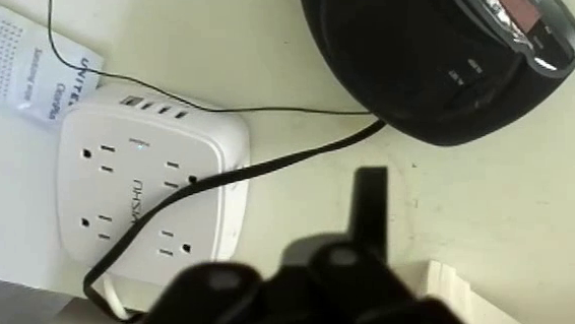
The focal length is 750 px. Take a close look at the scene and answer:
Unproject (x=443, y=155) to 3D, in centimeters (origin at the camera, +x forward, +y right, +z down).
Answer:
(41.8, 8.9, -0.3)

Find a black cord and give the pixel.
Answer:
(286,160)

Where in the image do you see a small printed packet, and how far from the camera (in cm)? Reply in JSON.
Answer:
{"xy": [21, 60], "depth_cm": 46.5}

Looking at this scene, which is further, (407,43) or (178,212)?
(178,212)

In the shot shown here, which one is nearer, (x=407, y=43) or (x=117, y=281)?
(x=407, y=43)

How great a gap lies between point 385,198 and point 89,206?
33.0cm

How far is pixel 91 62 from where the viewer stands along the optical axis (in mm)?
454

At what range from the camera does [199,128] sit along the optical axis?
0.41 m

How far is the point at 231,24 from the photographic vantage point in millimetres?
421

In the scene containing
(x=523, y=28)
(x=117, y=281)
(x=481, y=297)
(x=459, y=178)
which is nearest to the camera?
(x=523, y=28)

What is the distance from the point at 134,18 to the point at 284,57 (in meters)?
0.09

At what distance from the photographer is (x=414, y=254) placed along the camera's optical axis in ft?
1.48

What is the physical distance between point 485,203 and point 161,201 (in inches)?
7.23

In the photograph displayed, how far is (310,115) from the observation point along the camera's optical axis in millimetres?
431

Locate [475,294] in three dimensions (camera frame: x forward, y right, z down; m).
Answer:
(0.449, 0.115, 0.081)

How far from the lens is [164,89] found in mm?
450

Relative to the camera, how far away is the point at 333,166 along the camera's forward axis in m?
0.44

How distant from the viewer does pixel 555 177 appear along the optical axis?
1.326ft

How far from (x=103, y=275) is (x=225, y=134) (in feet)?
0.44

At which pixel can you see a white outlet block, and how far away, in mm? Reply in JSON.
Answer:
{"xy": [148, 160], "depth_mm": 424}
